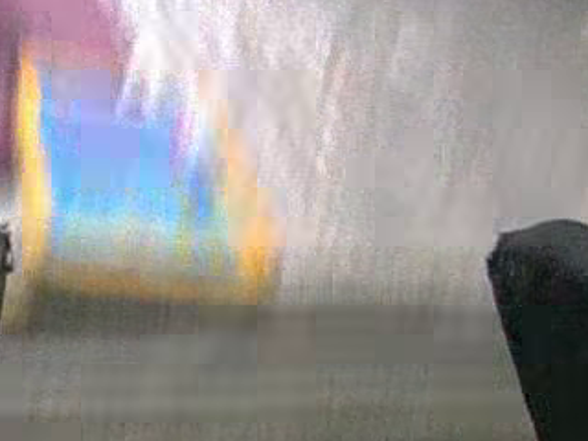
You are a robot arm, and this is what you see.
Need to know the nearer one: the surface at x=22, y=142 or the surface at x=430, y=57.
The surface at x=22, y=142
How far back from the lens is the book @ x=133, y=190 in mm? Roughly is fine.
About 461 mm
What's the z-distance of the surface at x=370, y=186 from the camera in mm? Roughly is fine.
About 587 mm
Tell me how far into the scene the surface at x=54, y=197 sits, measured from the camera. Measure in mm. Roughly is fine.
About 428 mm
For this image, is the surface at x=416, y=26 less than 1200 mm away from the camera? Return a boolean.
True
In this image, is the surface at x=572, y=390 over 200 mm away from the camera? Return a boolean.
False
